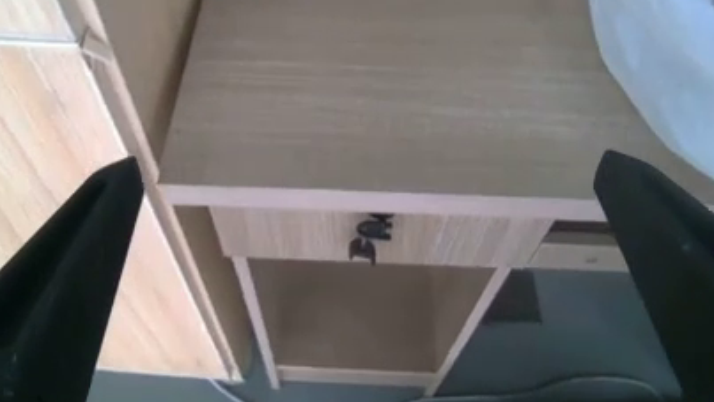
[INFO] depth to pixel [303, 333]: 1.004 metres
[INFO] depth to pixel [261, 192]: 0.447 metres
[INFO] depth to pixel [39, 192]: 0.513 metres
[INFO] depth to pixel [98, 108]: 0.417 metres
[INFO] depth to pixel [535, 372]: 1.126 metres
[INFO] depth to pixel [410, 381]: 1.048 metres
